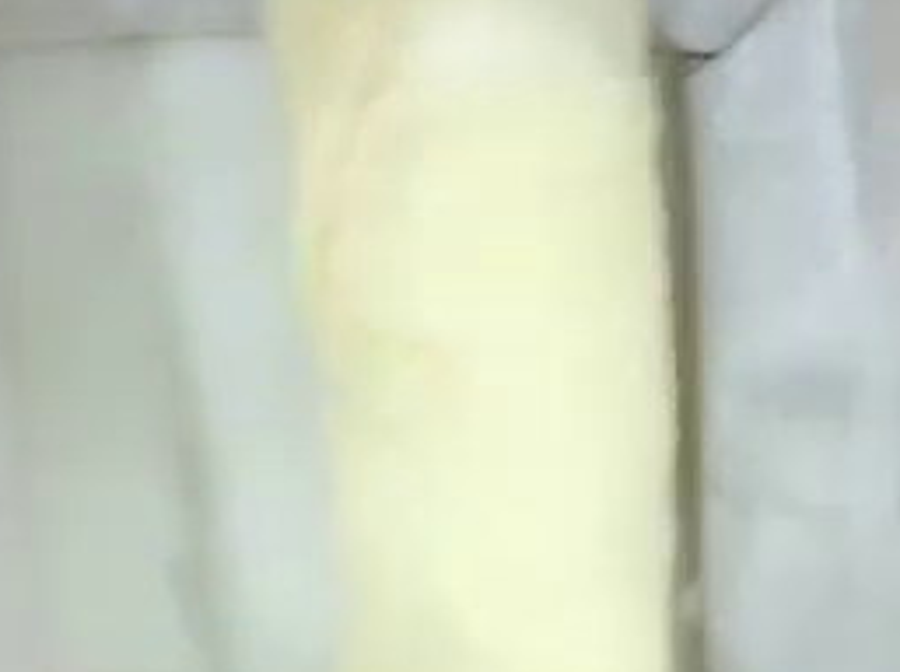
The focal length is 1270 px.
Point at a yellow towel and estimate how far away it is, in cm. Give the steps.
Pixel: (485, 446)
Endpoints: (326, 434), (678, 399)
Size in the image = sqrt((678 - 326)^2 + (434 - 399)^2) = 354 px
Actual size: about 7.1 cm
Depth = focal length * actual size / size in the image = 1270 * 7.1 / 354 = 25.5 cm
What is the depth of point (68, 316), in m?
0.290
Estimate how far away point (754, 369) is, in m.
0.301
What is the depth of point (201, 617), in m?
0.311
